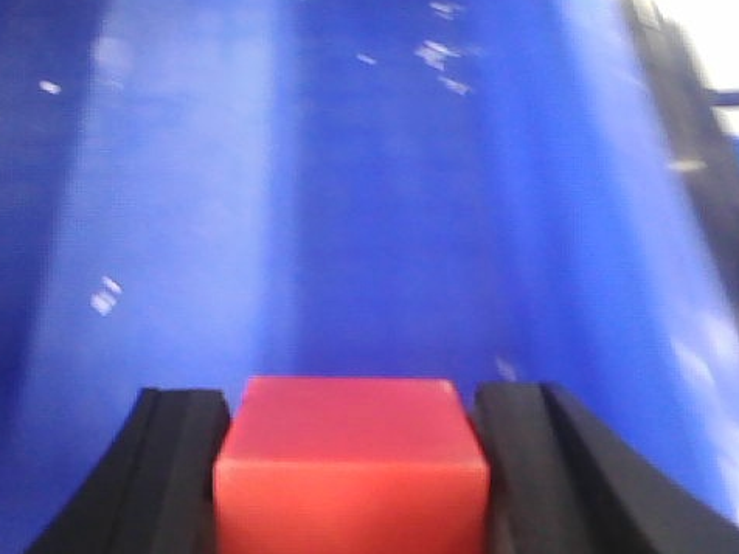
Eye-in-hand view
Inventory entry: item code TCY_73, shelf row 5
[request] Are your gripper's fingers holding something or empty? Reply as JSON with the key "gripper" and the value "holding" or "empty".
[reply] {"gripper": "holding"}
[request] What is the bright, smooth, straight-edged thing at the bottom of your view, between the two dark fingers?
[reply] a red block
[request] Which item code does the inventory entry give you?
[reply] TCY_73
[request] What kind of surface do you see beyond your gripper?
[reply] It is a shiny blue surface with whitish scuff marks, like the inside of a plastic bin.
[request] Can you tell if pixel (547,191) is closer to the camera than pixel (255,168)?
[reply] Yes.
